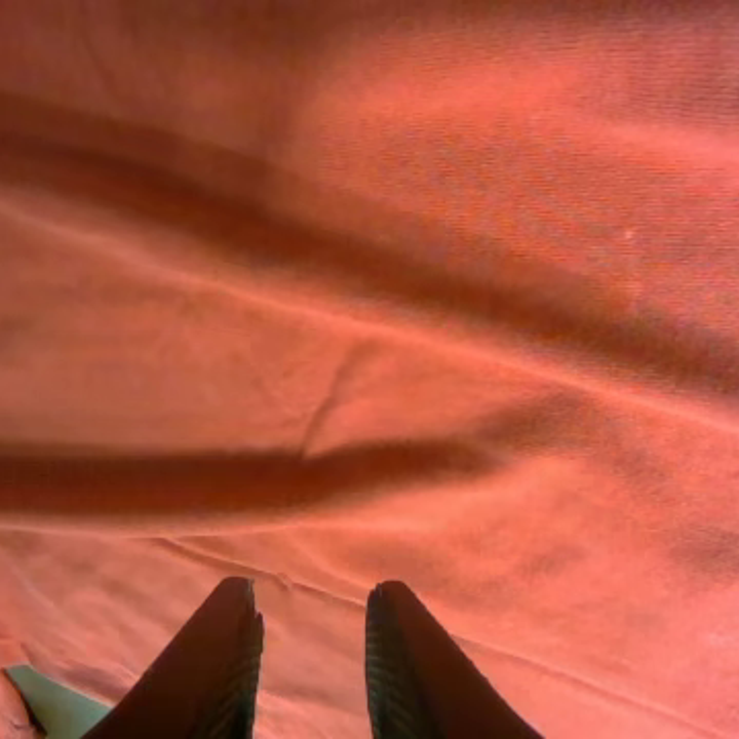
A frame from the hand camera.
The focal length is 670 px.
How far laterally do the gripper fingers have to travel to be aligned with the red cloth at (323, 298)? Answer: 0.3cm right
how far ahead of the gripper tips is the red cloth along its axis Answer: around 9.2cm
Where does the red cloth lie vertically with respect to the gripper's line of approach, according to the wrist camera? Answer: 1.6cm up
